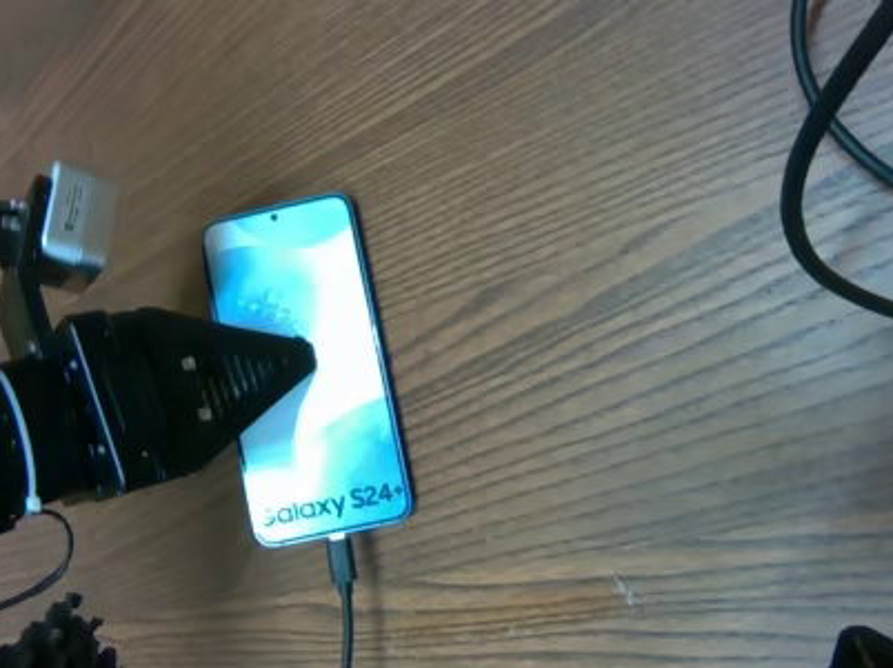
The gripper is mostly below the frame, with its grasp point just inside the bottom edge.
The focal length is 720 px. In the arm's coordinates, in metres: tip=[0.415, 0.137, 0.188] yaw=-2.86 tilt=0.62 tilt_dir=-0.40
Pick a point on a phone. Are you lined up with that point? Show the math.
Phone: at (287, 265)
Where the gripper would land, going straight down: (740, 466)
Offset right in the image ~ -0.217 m
Offset up in the image ~ 0.086 m
Image right, in the arm's axes = (cos(yaw), sin(yaw)) = (cos(-2.86), sin(-2.86)) = (-0.961, -0.278)
Image up, in the arm's axes = (-sin(yaw), cos(yaw)) = (0.278, -0.961)
Move = offset right * image right + offset up * image up = -0.217 * (-0.961, -0.278) + 0.086 * (0.278, -0.961) = (0.232, -0.022) m
Target = tip + move = (0.415, 0.137) + (0.232, -0.022) = (0.647, 0.115) m
Length of the move = sqrt(0.232**2 + (-0.022)**2) = 0.233 m
Lined up (within 0.02 m)? 0.233 >= 0.02, so no
